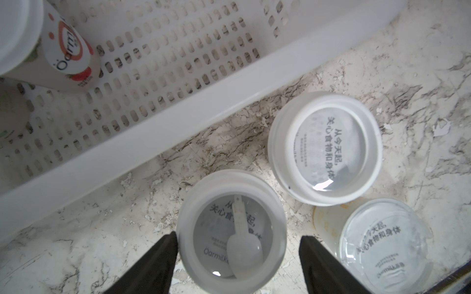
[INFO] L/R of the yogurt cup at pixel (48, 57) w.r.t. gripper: left
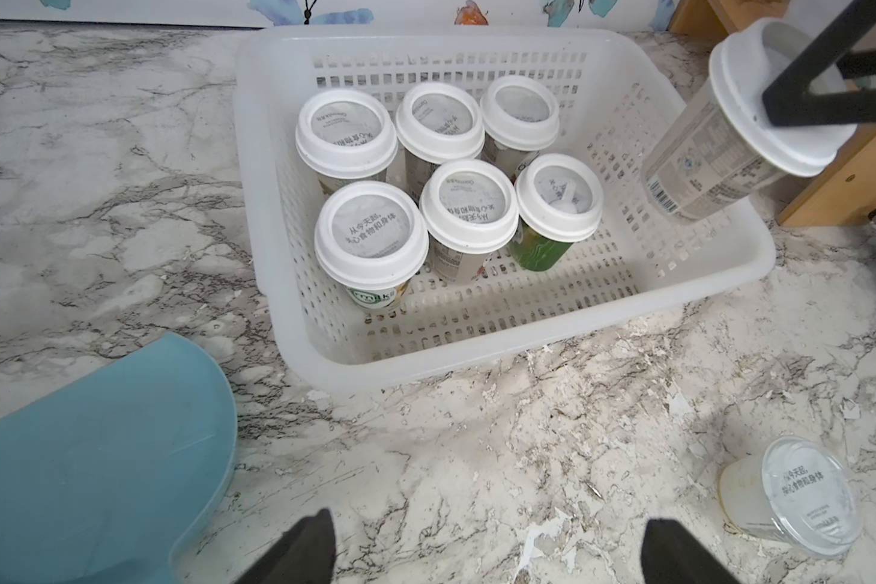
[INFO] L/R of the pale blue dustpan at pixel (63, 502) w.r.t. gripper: left
